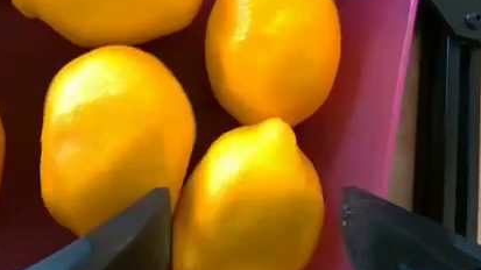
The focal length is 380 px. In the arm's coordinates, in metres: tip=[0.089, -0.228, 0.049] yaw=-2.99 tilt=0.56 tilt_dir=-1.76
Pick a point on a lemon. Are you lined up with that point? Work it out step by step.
Lemon: at (248, 218)
Where the gripper would land: (259, 203)
Error right in the picture: about -0.003 m
Error up in the picture: about -0.005 m
Picture right, in the arm's axes = (cos(yaw), sin(yaw)) = (cos(-2.99), sin(-2.99)) = (-0.989, -0.151)
Picture up, in the arm's axes = (-sin(yaw), cos(yaw)) = (0.151, -0.989)
Move = error right * picture right + error up * picture up = -0.003 * (-0.989, -0.151) + (-0.005) * (0.151, -0.989) = (0.002, 0.005) m
Target = tip + move = (0.089, -0.228) + (0.002, 0.005) = (0.091, -0.223) m
Distance to move = sqrt(0.002^2 + 0.005^2) = 0.005 m
Lined up (within 0.02 m)? 0.005 < 0.02, so yes
